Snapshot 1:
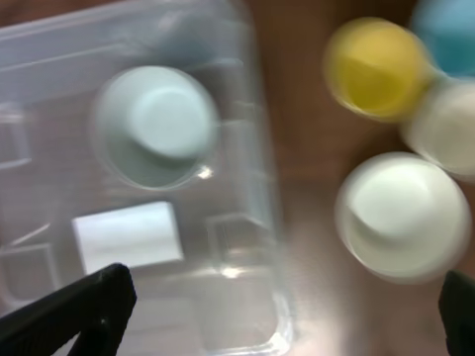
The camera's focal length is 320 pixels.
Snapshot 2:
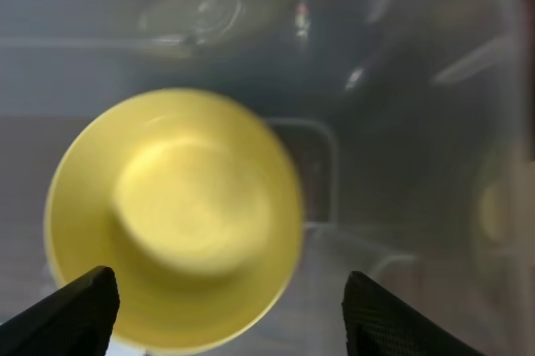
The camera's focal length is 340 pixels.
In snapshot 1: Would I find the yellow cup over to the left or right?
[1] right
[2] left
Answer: 1
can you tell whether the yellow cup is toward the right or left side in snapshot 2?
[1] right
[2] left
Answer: 2
